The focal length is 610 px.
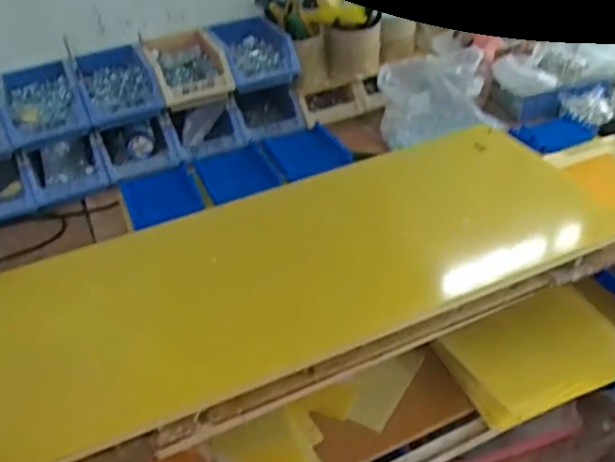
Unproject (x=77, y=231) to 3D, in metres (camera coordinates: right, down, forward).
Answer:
(-0.386, 0.001, 1.020)

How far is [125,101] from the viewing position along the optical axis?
1043mm

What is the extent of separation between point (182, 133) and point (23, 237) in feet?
1.110

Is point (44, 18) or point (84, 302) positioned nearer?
point (84, 302)

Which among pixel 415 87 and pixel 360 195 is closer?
pixel 360 195

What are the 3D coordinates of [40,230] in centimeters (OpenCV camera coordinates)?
(-46.6, -0.1, 106.1)

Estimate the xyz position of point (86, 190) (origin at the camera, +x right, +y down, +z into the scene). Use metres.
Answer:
(-0.394, -0.073, 1.082)

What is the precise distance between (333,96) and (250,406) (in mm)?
730

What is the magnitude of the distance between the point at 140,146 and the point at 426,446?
2.446 ft

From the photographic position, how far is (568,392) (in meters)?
1.157

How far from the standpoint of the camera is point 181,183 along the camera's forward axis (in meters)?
0.906

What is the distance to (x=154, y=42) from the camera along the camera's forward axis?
118.7 centimetres

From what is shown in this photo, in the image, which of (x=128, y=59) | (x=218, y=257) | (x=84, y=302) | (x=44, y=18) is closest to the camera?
(x=84, y=302)

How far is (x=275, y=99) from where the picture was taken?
1.292 meters

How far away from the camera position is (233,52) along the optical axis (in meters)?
1.182

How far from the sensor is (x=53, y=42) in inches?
43.28

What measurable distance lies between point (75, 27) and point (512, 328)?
1.040 meters

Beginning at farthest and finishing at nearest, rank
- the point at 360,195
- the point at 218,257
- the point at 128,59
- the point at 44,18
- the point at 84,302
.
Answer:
the point at 128,59 > the point at 44,18 > the point at 360,195 > the point at 218,257 > the point at 84,302

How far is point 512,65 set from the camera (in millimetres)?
1141

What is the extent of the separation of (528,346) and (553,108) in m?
0.474

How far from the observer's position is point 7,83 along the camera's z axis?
107.4cm

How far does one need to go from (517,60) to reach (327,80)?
36.2 centimetres

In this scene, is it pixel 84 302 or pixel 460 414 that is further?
pixel 460 414
